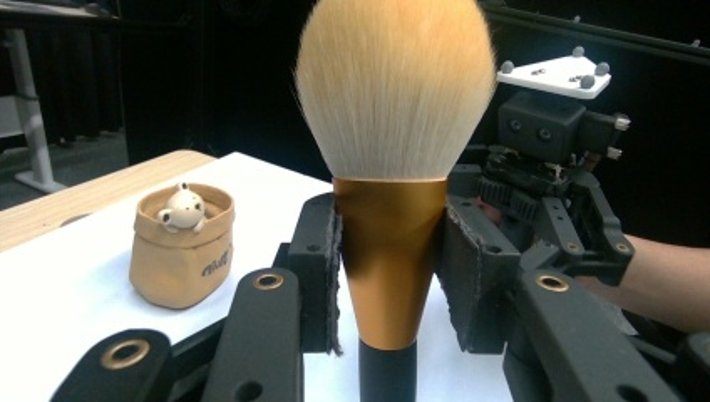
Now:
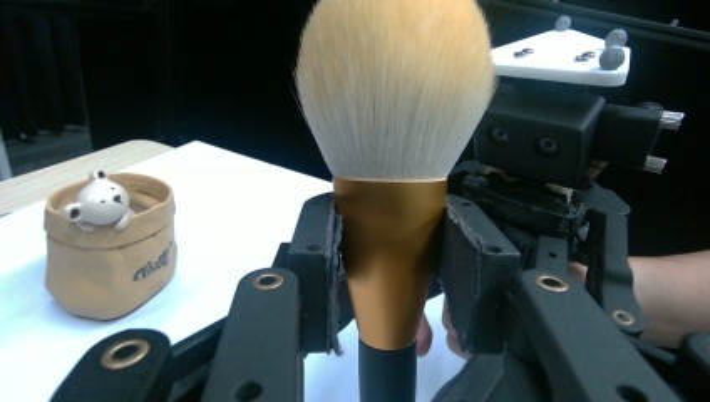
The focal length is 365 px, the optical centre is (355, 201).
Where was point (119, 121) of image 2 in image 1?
[153, 129]
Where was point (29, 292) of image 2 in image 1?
[113, 282]
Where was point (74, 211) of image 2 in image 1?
[166, 216]
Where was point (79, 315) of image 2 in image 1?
[155, 304]
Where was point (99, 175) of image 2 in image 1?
[183, 186]
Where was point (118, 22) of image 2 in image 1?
[157, 37]
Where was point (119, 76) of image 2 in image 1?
[155, 87]
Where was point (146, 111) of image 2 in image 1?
[178, 120]
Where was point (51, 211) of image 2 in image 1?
[141, 215]
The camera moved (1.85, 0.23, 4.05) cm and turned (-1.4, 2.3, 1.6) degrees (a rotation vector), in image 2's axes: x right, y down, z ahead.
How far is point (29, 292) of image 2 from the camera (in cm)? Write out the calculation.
In image 1: (113, 282)
Lens distortion: small
Corrected for the turn = (113, 282) rotated by (1.4, -2.3, -1.6) degrees = (95, 282)
Shift in x = 95 − 29 = 66 px
Pixels from centre = 95 − 355 = -260 px
Depth = (focal length × move right − pixels from centre × move ahead) ÷ shift = (365 × 1.85 − (-260) × 4.05) ÷ 66 = (675.25 − (-1053)) ÷ 66 = 1728.25 ÷ 66 = 26.2 cm
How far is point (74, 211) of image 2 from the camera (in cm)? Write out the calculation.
In image 1: (166, 216)
Lens distortion: small
Corrected for the turn = (166, 216) rotated by (1.4, -2.3, -1.6) degrees = (148, 213)
Shift in x = 148 − 74 = 74 px
Pixels from centre = 148 − 355 = -207 px
Depth = (focal length × move right − pixels from centre × move ahead) ÷ shift = (365 × 1.85 − (-207) × 4.05) ÷ 74 = (675.25 − (-838.35)) ÷ 74 = 1513.6 ÷ 74 = 20.5 cm
